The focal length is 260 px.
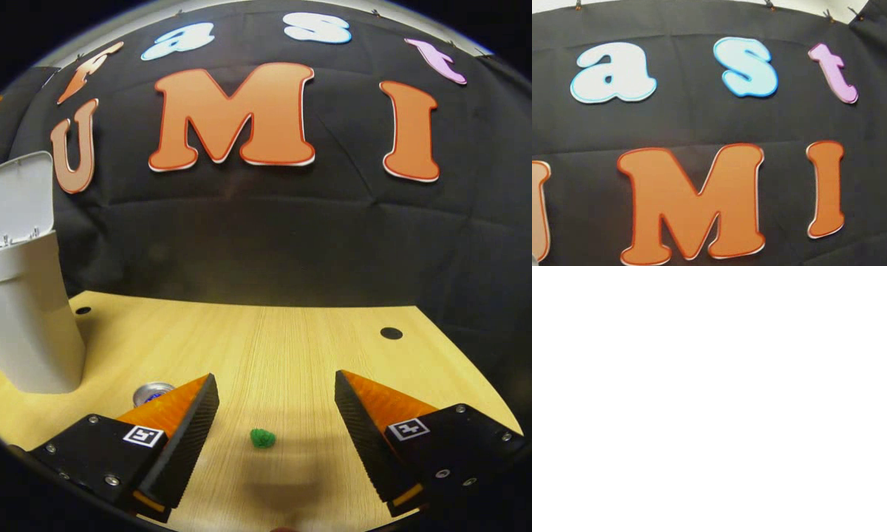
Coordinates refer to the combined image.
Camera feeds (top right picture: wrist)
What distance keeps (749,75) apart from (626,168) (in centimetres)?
48.8

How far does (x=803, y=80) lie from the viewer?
834mm

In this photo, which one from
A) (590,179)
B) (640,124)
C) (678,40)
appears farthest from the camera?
(678,40)

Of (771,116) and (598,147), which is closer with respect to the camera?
(598,147)

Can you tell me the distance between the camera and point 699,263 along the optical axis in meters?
0.583

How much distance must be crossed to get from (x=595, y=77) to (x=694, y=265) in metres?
0.681

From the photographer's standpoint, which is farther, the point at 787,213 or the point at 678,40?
the point at 678,40

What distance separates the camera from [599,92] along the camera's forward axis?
689 millimetres

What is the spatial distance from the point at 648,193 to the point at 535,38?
2.654ft

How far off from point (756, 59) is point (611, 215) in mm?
691

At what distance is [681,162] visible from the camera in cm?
63.6

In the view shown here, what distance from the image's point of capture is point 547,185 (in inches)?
20.52

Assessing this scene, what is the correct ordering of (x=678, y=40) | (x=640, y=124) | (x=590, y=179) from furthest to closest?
(x=678, y=40) > (x=640, y=124) > (x=590, y=179)

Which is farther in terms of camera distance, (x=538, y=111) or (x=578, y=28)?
(x=578, y=28)

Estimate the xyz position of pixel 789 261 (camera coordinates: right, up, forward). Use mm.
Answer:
(271, -386, 630)

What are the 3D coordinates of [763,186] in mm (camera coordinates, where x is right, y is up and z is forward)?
(152, -153, 670)

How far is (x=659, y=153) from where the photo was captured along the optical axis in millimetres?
621

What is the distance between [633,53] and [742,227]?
2.216 ft

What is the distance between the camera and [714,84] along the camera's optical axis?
0.755 meters

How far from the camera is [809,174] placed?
2.231ft

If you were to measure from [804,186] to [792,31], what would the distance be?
27.46 inches

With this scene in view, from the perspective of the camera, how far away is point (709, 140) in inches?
26.89

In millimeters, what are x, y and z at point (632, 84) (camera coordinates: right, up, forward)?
(-219, 167, 718)
